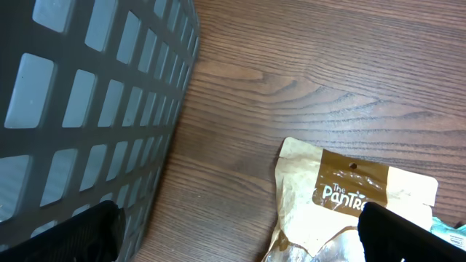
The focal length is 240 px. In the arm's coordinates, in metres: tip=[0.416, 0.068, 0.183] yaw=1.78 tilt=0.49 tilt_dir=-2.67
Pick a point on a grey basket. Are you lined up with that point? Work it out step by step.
Grey basket: pixel (97, 57)
Where the gripper would land: (254, 163)
Offset right in the image ≈ -0.066 m
Offset up in the image ≈ 0.069 m
Image right, in the arm's axes = (cos(yaw), sin(yaw)) = (cos(1.78), sin(1.78)) = (-0.208, 0.978)
Image up, in the arm's axes = (-sin(yaw), cos(yaw)) = (-0.978, -0.208)
Move = offset right · image right + offset up · image up = -0.066 · (-0.208, 0.978) + 0.069 · (-0.978, -0.208) = (-0.054, -0.079) m
Target = tip + move = (0.416, 0.068) + (-0.054, -0.079) = (0.362, -0.011) m
Distance to move = √((-0.054)² + (-0.079)²) = 0.096 m
Lined up (within 0.02 m)? 0.096 ≥ 0.02, so no
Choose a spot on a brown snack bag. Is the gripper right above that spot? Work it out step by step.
Brown snack bag: pixel (329, 182)
Where the gripper would land: (254, 163)
Offset right in the image ≈ 0.078 m
Offset up in the image ≈ -0.014 m
Image right, in the arm's axes = (cos(yaw), sin(yaw)) = (cos(1.78), sin(1.78)) = (-0.208, 0.978)
Image up, in the arm's axes = (-sin(yaw), cos(yaw)) = (-0.978, -0.208)
Move = offset right · image right + offset up · image up = 0.078 · (-0.208, 0.978) + (-0.014) · (-0.978, -0.208) = (-0.003, 0.079) m
Target = tip + move = (0.416, 0.068) + (-0.003, 0.079) = (0.413, 0.147) m
Distance to move = √((-0.003)² + 0.079²) = 0.079 m
Lined up (within 0.02 m)? 0.079 ≥ 0.02, so no
